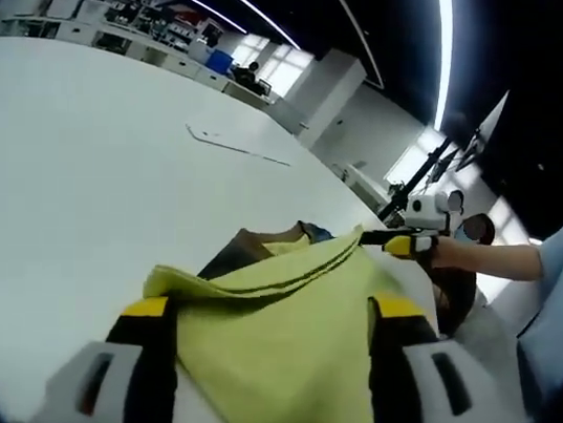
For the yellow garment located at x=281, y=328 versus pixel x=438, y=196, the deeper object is pixel x=438, y=196.
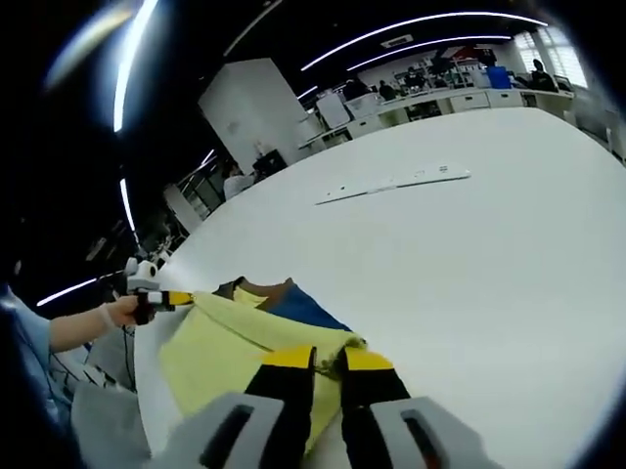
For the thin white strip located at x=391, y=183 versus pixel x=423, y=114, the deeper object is pixel x=423, y=114.
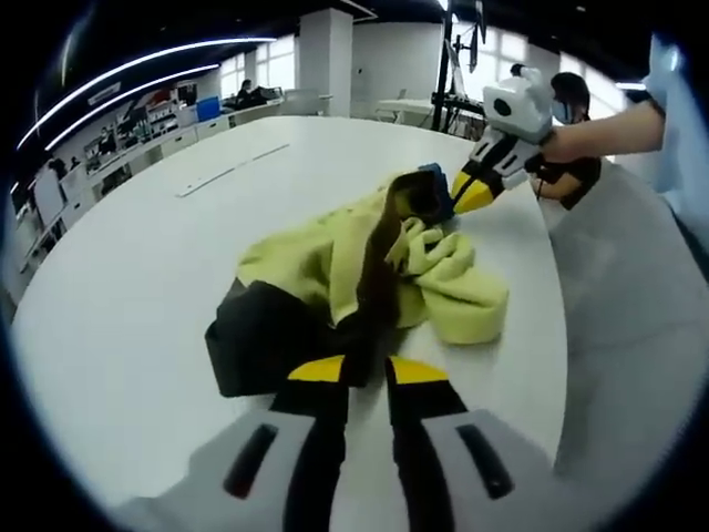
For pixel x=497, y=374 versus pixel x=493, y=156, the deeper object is pixel x=493, y=156.
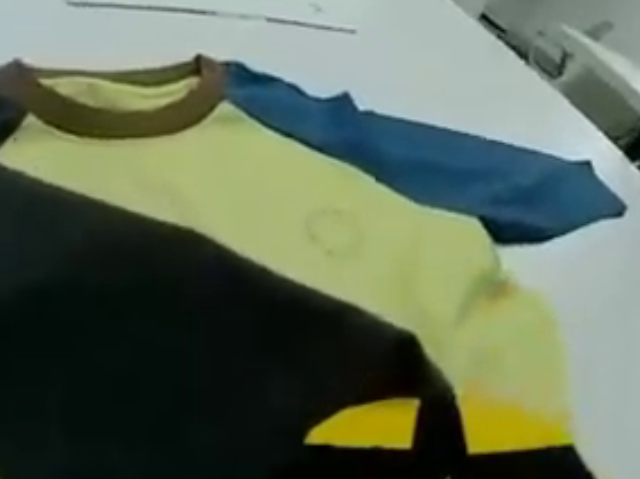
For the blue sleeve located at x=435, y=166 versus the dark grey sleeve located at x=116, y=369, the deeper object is the blue sleeve.
